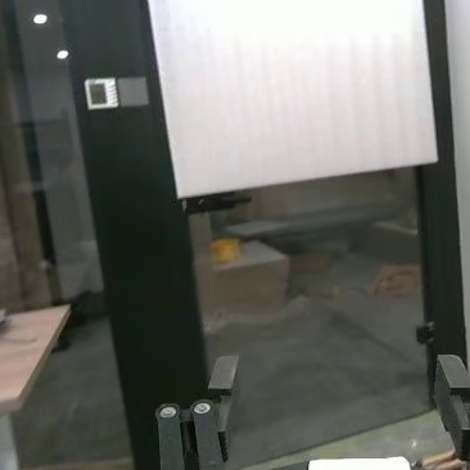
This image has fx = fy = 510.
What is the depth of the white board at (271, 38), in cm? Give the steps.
Physical size ≈ 95.9 cm
Opposite edges: (157, 54), (423, 17)
Size in the image = √((423 - 157)² + (54 - 17)²) = 269 px
Depth = focal length · physical size / size in the image = 510 · 95.9 / 269 = 181.8 cm
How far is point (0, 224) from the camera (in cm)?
151.5
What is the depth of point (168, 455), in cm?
13.0
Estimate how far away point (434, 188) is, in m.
1.944
